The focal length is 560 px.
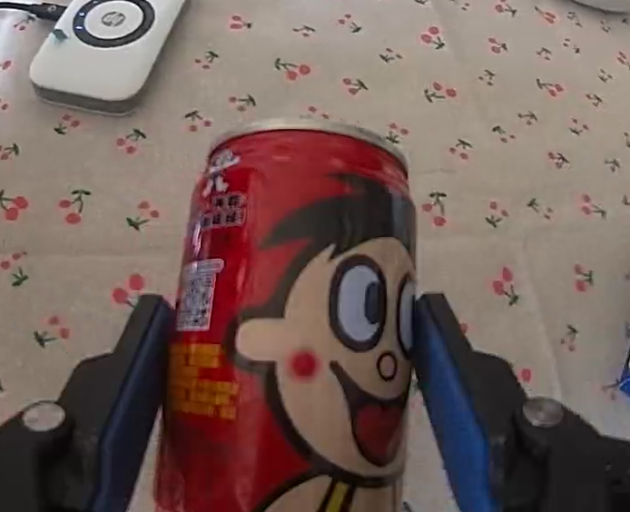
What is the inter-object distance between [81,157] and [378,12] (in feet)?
0.608

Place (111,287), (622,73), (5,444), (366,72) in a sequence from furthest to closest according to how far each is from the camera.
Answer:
(622,73)
(366,72)
(111,287)
(5,444)

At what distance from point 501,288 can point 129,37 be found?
0.675 ft

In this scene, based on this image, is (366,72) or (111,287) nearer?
(111,287)

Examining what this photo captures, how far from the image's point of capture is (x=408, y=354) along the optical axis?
108mm

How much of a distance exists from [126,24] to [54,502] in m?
0.236

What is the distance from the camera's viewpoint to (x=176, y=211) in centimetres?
22.2

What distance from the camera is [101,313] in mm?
198

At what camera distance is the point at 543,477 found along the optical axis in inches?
2.84

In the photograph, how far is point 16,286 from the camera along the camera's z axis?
19.5 cm

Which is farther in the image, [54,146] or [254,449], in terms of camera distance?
[54,146]

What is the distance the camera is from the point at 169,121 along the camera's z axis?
0.241m

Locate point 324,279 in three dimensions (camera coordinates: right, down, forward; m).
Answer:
(0.002, 0.004, 0.099)

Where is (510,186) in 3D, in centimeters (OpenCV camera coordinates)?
(9.5, -3.1, 25.7)

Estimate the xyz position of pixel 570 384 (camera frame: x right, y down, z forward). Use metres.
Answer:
(0.109, 0.058, 0.218)

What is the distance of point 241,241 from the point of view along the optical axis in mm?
102

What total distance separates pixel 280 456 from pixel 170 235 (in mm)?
144

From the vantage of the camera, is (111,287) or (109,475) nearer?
(109,475)

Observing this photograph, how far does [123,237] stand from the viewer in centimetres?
21.3

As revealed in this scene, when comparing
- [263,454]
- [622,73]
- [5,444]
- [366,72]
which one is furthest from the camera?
[622,73]

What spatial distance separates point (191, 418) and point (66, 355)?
11.4cm

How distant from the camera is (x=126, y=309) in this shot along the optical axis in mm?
201

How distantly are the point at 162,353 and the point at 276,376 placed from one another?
26mm
